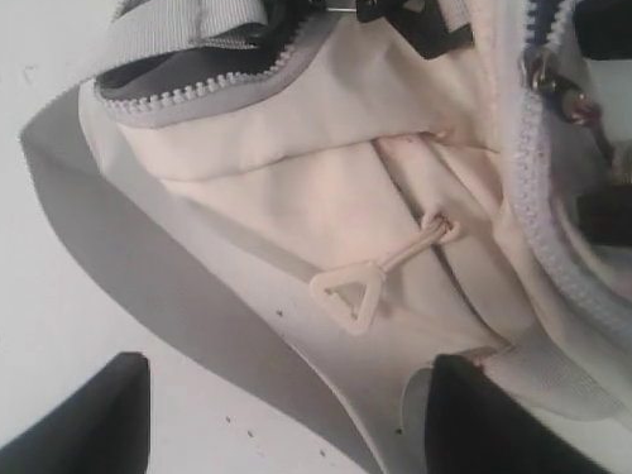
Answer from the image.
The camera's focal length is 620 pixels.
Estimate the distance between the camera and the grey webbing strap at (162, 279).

0.25 m.

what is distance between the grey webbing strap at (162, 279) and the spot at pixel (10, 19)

0.13 m.

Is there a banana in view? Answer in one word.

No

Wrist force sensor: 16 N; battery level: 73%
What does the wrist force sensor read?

The wrist force sensor reads 16 N.

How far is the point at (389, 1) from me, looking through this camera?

0.19 m.

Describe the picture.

A close-up shows a pale fabric bag with zippers and straps lying on a white surface, with dark gripper fingers at the bottom edge.

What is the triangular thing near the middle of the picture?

It is a pale triangular zipper pull on a cord.

